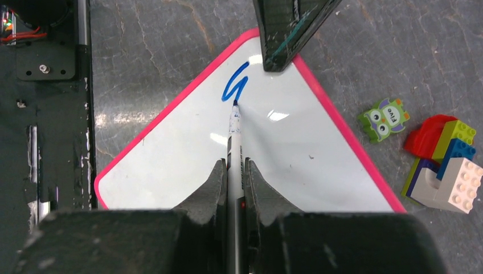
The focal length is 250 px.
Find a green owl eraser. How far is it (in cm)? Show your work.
Location: (383, 119)
Opposite edges: (364, 130), (403, 109)
Apparent size = √((403 − 364)² + (130 − 109)²) = 44 px
Actual size ≈ 6.8 cm
Distance from the camera = focal length × actual size / apparent size = 250 × 6.8 / 44 = 38.6 cm
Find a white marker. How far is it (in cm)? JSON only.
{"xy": [235, 148], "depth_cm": 14.8}
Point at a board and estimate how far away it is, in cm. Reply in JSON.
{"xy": [304, 148], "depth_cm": 17.3}
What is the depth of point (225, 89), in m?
0.186
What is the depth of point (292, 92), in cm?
16.6
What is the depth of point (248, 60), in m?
0.172
